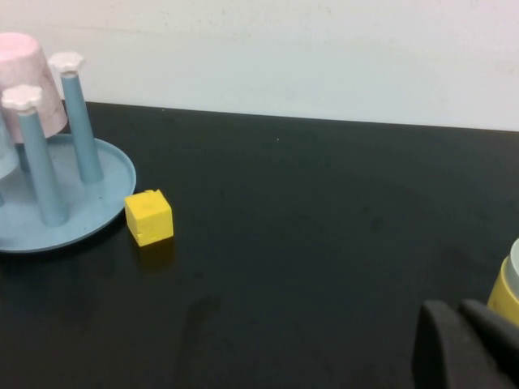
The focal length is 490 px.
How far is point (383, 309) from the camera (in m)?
0.413
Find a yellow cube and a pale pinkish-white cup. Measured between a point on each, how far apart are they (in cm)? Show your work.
Yellow cube: at (148, 211), depth: about 43.9 cm
Pale pinkish-white cup: at (24, 65), depth: about 40.2 cm
Gap in the image plane: about 15.2 cm
Depth gap = 43.9 - 40.2 = 3.7 cm
Total distance = sqrt(gap in the image plane^2 + depth gap^2) = sqrt(15.2^2 + 3.7^2) = 15.6 cm
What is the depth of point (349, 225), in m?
0.487
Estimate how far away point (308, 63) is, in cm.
61.9
